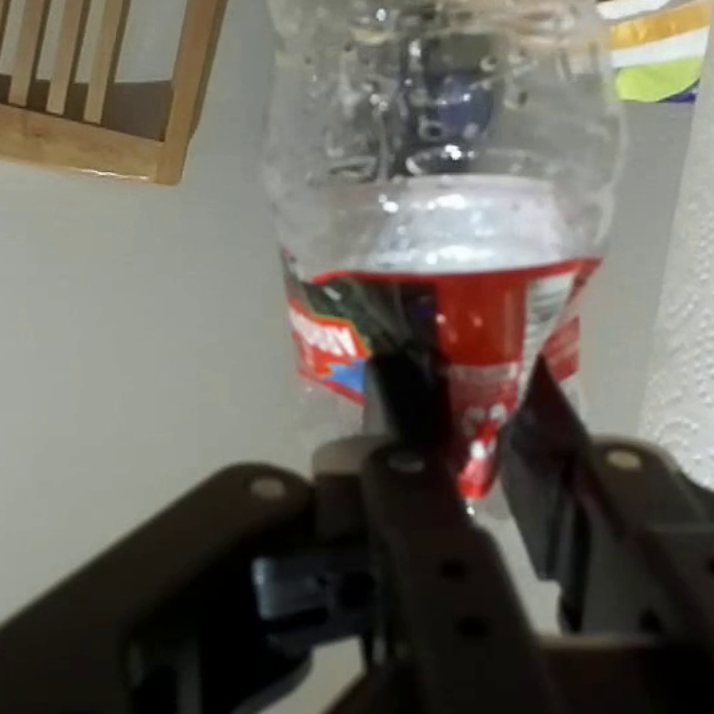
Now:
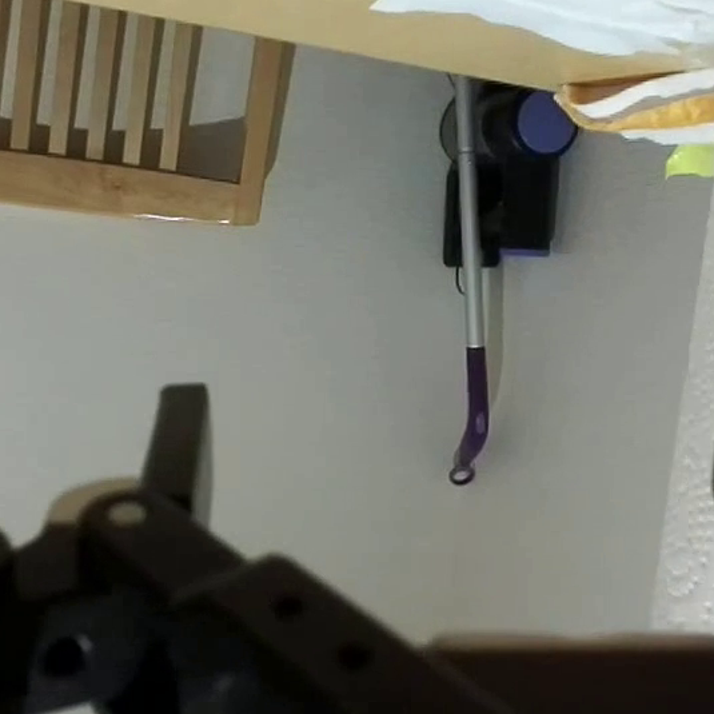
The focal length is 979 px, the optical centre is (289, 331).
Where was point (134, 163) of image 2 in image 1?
[57, 112]
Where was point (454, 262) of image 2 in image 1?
hidden
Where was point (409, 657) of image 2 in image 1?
on the gripper
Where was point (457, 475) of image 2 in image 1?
hidden
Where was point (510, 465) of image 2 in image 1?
hidden
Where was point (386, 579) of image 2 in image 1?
hidden
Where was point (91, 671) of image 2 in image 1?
on the gripper
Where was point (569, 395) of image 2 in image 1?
hidden
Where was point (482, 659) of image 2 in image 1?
on the gripper
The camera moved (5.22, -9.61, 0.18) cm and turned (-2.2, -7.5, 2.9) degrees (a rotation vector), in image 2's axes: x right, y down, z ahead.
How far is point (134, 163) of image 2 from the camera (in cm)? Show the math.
Match in image 1: (57, 112)
Lens distortion: small
With the camera's turn undone = (57, 112) rotated by (2.2, 7.5, -2.9) degrees = (176, 86)
Shift in y = 86 - 163 = -77 px
Pixels from centre = 86 - 331 = -245 px
Depth = (focal length · move down - pixels from centre · move ahead) / shift = (979 · (-9.61) - (-245) · 0.18) / (-77) = (-9408.19 - (-44.1)) / (-77) = -9364.09 / (-77) = 121.6 cm
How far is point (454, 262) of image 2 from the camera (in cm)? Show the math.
Match in image 1: hidden, so can't triangulate
Depth by eye ≈ 135.8 cm
